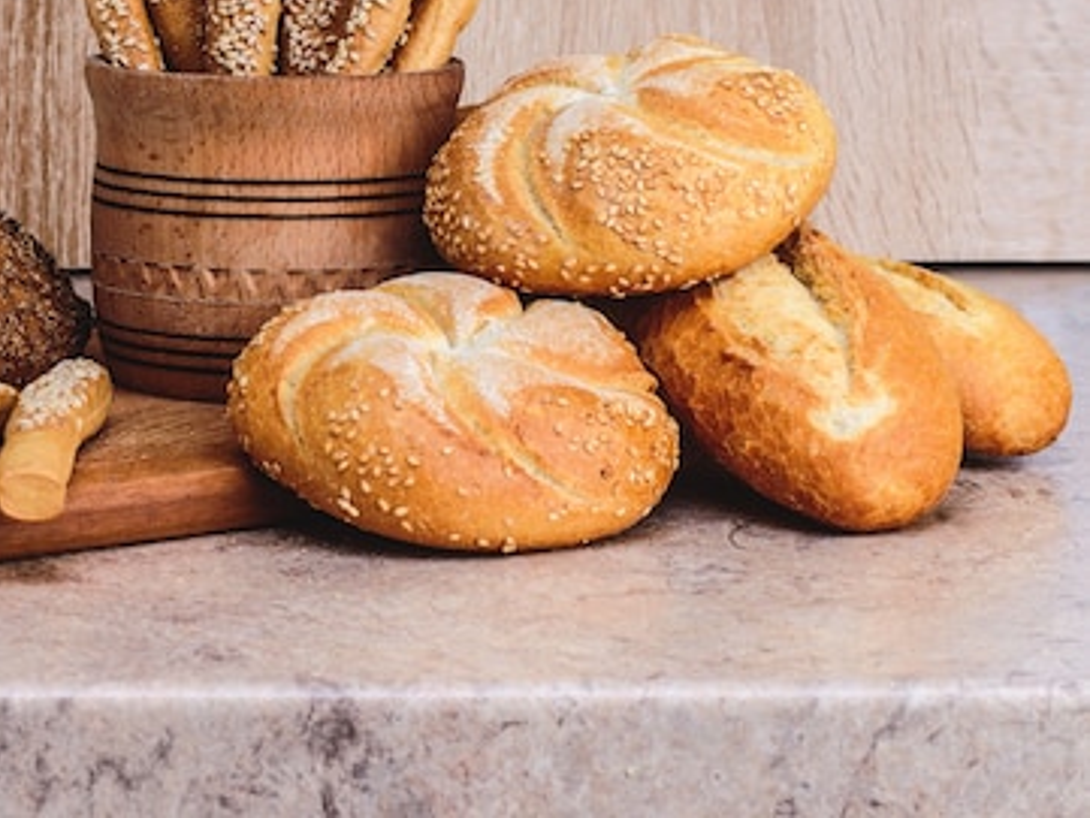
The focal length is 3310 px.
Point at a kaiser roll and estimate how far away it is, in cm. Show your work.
Location: (454, 415)
Endpoints: (230, 381), (674, 448)
Size in pixels = sqrt((674 - 230)^2 + (448 - 381)^2) = 449 px
Physical size ≈ 10.3 cm
Distance from the camera = focal length * physical size / size in pixels = 3310 * 10.3 / 449 = 75.9 cm
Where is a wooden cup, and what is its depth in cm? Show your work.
Location: (249, 206)
Endpoints: (95, 297), (463, 79)
Size in pixels = sqrt((463 - 95)^2 + (297 - 79)^2) = 428 px
Physical size ≈ 11.1 cm
Distance from the camera = focal length * physical size / size in pixels = 3310 * 11.1 / 428 = 85.8 cm
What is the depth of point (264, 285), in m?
0.857
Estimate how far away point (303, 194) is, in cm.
85.4
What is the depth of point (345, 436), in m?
0.756
